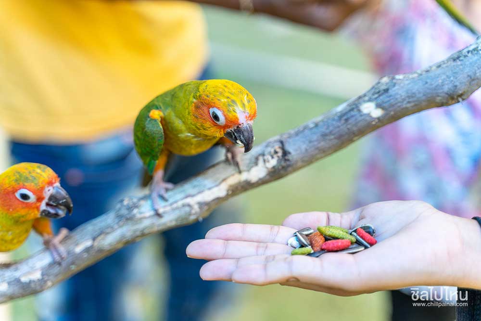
(1) What is the depth value of the second sun conure at (193, 125) in inches?
Solution: 18.8 inches
(2) Given the point at (4, 3) and the point at (382, 101), return the one farther from the camera.
Solution: the point at (4, 3)
(3) Say the depth of the point at (12, 85). Report lengths in inches.
Solution: 24.4 inches
(4) Camera-to-point at (474, 115) range in inches?
Solution: 23.4 inches
